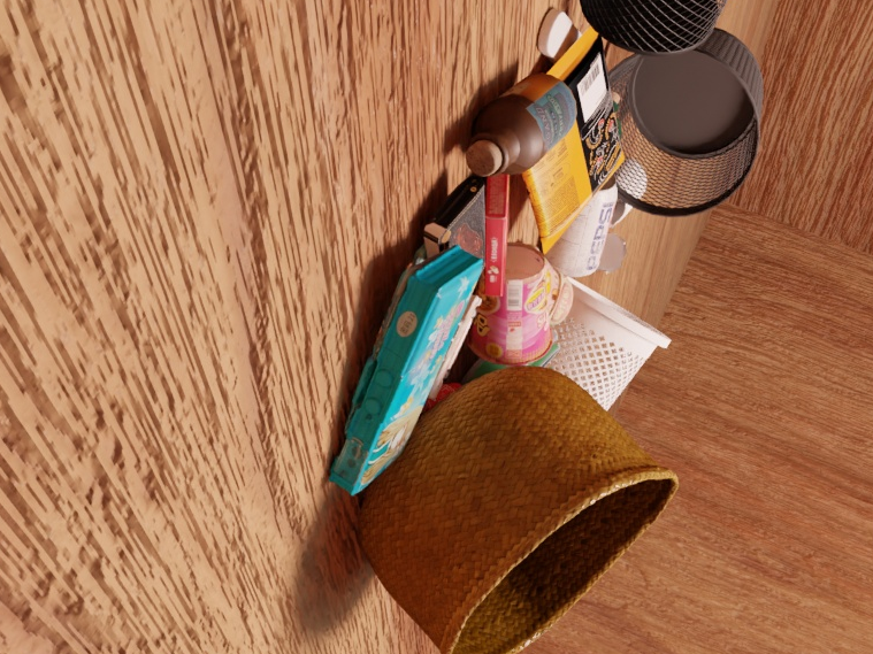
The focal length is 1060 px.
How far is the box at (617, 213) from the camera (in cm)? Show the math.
Edges: (627, 158), (597, 271)
Real span ≈ 16.7 cm
Apparent span = sqrt((627 - 597)^2 + (271 - 158)^2) = 117 px
Distance = focal length * real span / apparent span = 1060 * 16.7 / 117 = 151.3 cm
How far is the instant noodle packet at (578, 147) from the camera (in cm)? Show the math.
Edges: (594, 30), (541, 249)
Real span ≈ 24.2 cm
Apparent span = sqrt((594 - 541)^2 + (249 - 30)^2) = 225 px
Distance = focal length * real span / apparent span = 1060 * 24.2 / 225 = 114.0 cm
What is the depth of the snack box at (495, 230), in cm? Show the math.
Edges: (497, 174), (494, 301)
Real span ≈ 12.4 cm
Apparent span = sqrt((497 - 494)^2 + (301 - 174)^2) = 127 px
Distance = focal length * real span / apparent span = 1060 * 12.4 / 127 = 103.5 cm
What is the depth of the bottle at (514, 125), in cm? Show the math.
Edges: (472, 171), (564, 82)
Real span ≈ 11.4 cm
Apparent span = sqrt((564 - 472)^2 + (171 - 82)^2) = 128 px
Distance = focal length * real span / apparent span = 1060 * 11.4 / 128 = 94.4 cm
